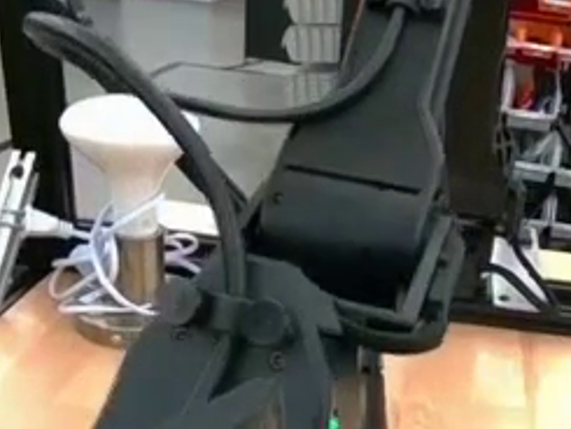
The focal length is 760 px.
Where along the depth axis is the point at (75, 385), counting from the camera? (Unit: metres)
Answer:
Somewhere near 0.546 metres.
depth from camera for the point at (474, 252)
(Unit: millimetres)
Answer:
About 630 millimetres.
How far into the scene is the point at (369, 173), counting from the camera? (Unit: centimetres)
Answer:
The point at (369, 173) sits about 25.4 centimetres away.
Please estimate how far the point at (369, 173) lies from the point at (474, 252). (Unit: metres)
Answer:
My estimate is 0.402 metres.
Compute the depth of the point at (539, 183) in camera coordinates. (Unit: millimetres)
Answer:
2163 millimetres or so.
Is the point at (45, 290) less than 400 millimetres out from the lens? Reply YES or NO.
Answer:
NO
